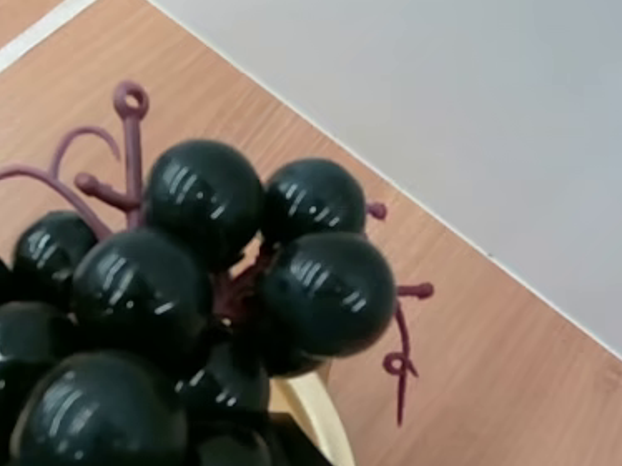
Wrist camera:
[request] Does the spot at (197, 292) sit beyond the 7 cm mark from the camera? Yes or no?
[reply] Yes.
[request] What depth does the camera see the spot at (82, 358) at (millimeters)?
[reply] 81 mm.
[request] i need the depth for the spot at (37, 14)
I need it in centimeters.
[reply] 35.3 cm.
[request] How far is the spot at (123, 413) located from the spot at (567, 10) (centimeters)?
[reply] 25.3 cm.
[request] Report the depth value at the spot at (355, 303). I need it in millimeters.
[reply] 96 mm.
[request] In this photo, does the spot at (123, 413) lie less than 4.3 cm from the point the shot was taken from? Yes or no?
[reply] No.
